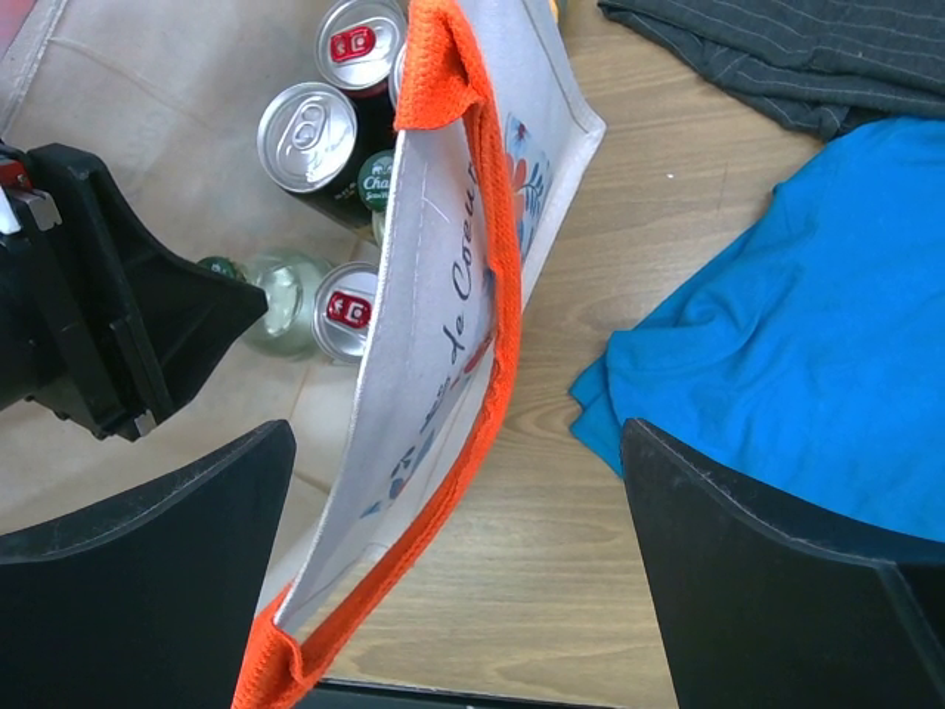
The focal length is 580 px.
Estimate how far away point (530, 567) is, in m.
0.394
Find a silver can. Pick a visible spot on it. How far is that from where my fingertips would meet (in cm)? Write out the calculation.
Where the fingertips would meet: at (452, 434), depth ≈ 14.9 cm
Silver can: at (346, 294), depth ≈ 28.9 cm
Ahead = object depth - fingertip depth = 28.9 - 14.9 = 14.0 cm
Right of the fingertips ≈ -5.9 cm
Down from the fingertips ≈ -5.1 cm
Total distance = sqrt(ahead^2 + right^2 + down^2) = sqrt(14.0^2 + (-5.9)^2 + (-5.1)^2) = 16.0 cm
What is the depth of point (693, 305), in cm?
35.3
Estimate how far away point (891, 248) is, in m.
0.322
